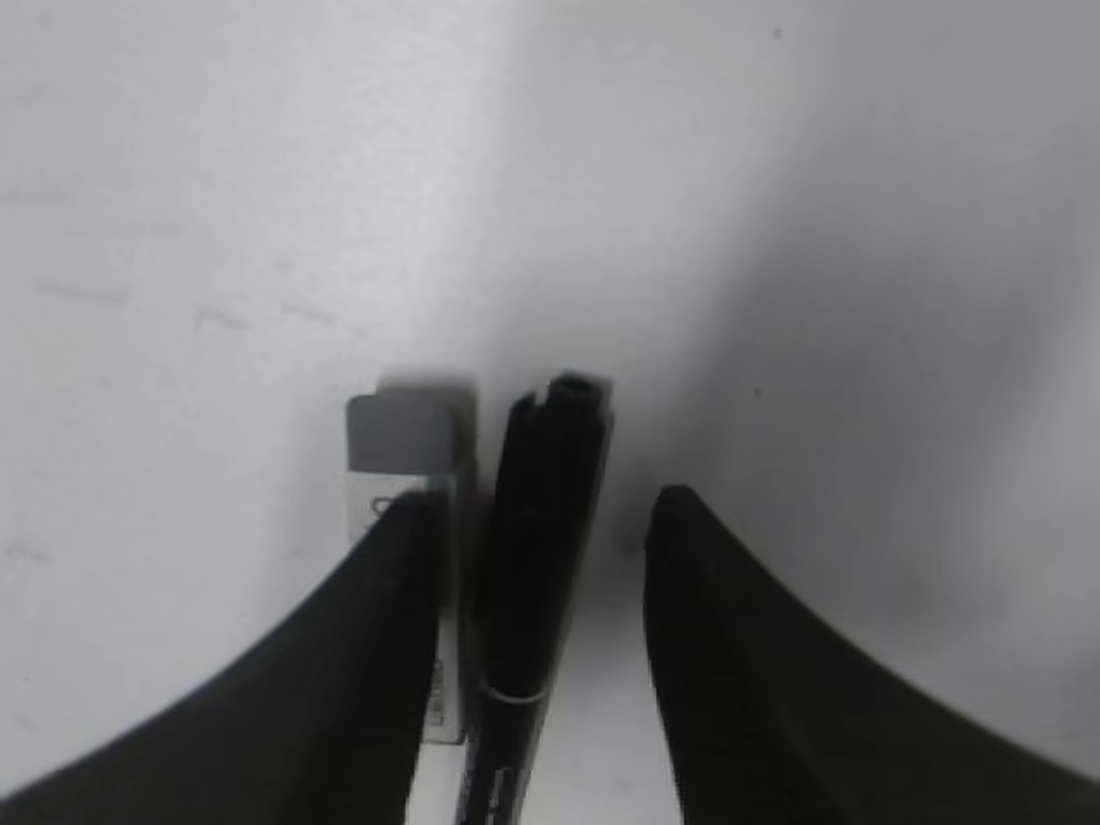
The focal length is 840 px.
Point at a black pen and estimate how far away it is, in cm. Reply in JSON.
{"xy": [554, 430], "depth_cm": 10.4}
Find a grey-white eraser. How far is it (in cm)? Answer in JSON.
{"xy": [408, 439], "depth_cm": 10.8}
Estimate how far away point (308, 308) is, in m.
0.105
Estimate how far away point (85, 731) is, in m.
0.131
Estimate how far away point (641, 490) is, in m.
0.112
